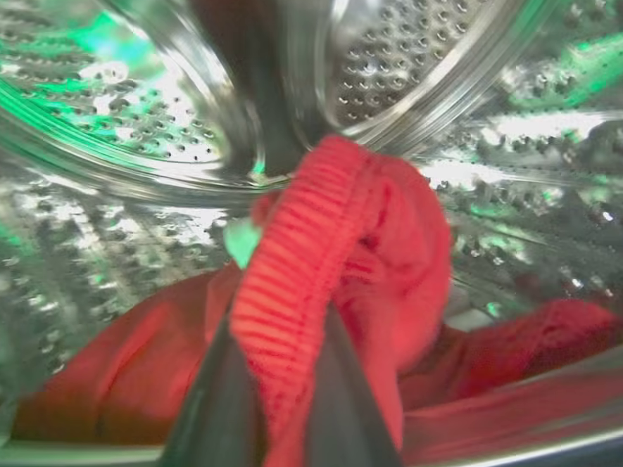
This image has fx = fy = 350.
Say which is nearer to the lens: the spot at column 433, row 156 or the spot at column 452, row 10. Answer: The spot at column 452, row 10.
how far away is the spot at column 479, row 112 from the spot at column 510, row 28 Answer: 6.9 centimetres.
The spot at column 452, row 10 to the spot at column 524, row 68, how far? Answer: 7.7 centimetres.
Which one's further back, the spot at column 510, row 28 or the spot at column 453, row 129? Answer: The spot at column 453, row 129.
From the camera, how far is the spot at column 524, row 68? Answer: 29.4 centimetres.
What's the depth of the spot at column 412, row 128 in this frame? Answer: 35.5 centimetres.
Roughly how far is the spot at column 433, row 156 from the spot at column 453, row 129 in the actual scene? Answer: 3.0 centimetres.
Give me the depth of the spot at column 479, row 112. Answer: 32.4 centimetres.
